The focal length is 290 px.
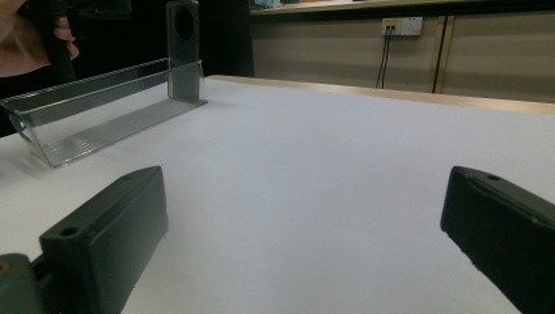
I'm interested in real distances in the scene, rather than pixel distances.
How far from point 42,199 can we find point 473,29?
1542 mm

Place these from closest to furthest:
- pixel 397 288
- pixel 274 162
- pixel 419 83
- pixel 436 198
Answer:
pixel 397 288 → pixel 436 198 → pixel 274 162 → pixel 419 83

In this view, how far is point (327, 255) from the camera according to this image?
0.630ft

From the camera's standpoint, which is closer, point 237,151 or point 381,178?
point 381,178

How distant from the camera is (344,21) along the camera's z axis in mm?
1438

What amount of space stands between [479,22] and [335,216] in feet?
4.598

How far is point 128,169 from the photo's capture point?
0.325m

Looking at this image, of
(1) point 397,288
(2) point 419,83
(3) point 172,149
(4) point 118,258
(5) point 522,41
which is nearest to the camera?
(4) point 118,258

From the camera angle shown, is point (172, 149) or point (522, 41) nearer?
point (172, 149)

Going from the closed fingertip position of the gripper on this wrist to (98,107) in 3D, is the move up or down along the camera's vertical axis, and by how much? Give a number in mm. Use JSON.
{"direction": "up", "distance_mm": 69}

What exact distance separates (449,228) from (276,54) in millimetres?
1762

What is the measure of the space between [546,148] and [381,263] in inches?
8.90

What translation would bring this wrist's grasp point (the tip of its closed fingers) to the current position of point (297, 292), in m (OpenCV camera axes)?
(0.004, 0.075, 0.059)

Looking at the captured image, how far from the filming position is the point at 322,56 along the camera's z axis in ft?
5.213

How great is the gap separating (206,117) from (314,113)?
0.168m

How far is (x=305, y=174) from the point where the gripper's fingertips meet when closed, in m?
0.167

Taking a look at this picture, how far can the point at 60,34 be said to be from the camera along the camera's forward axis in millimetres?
358

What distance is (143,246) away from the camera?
0.076 m

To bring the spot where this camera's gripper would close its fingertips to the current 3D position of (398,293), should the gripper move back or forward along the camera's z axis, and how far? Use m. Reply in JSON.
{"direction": "forward", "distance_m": 0.051}

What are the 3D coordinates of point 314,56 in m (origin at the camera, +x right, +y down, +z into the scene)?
(0.213, -0.566, 1.613)

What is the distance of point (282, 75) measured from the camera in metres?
1.779

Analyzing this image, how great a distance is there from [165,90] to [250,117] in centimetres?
13.6

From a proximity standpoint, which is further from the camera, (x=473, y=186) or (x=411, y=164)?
(x=411, y=164)

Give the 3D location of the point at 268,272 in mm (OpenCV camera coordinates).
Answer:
(-5, 76, 185)

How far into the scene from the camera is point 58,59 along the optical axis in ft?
1.222

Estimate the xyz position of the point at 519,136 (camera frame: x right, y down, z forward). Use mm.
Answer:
(254, -21, 297)

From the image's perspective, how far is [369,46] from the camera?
1433 mm
